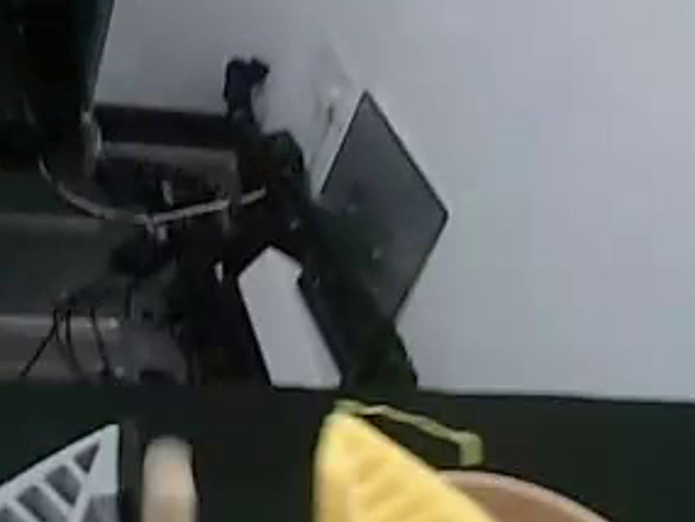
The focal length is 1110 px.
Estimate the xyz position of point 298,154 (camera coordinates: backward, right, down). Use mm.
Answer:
(-1506, -66, -144)

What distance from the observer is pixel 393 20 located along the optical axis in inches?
51.92

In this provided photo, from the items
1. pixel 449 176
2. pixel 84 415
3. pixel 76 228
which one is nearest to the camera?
pixel 84 415

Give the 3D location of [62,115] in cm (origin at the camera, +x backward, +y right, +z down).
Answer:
(-153.6, -40.3, -20.7)

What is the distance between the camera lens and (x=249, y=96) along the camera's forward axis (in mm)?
1635

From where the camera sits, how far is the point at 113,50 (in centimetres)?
164.0

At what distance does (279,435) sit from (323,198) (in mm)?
989

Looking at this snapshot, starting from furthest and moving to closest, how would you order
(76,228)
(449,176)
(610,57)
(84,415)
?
(76,228) → (449,176) → (610,57) → (84,415)

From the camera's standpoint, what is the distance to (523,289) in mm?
1085

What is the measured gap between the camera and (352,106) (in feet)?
4.580

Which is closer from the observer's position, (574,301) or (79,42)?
(574,301)

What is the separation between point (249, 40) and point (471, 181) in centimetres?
61.6

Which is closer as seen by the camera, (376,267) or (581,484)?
(581,484)

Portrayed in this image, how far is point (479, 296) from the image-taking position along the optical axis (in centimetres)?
114.7

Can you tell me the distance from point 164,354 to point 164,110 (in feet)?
1.665

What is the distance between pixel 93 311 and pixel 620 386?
646 mm

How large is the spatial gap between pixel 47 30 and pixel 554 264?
2.813 feet

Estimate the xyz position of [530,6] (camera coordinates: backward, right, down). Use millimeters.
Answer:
(-1102, 174, -245)

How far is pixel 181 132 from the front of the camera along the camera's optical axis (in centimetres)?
161.3

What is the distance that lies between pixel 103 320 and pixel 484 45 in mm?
549

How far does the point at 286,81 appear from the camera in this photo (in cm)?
156.7

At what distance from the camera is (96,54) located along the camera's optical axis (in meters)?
1.550

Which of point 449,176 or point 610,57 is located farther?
point 449,176
